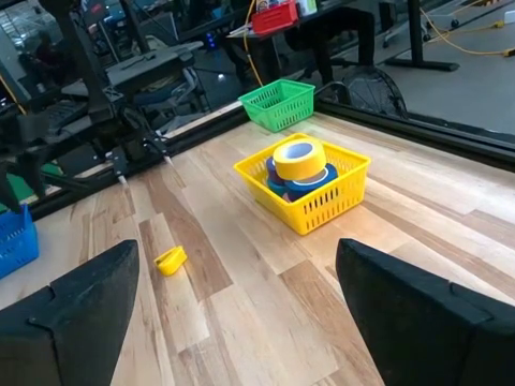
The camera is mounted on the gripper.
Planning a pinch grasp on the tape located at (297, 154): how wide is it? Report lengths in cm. Around 5.7 centimeters.
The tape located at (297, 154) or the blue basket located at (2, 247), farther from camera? The blue basket.
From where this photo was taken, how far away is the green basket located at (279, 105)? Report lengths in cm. Around 66.3 centimeters.
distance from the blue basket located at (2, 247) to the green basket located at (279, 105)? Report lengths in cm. Around 54.6 centimeters.
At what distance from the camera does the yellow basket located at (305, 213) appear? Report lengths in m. Around 0.382 meters.
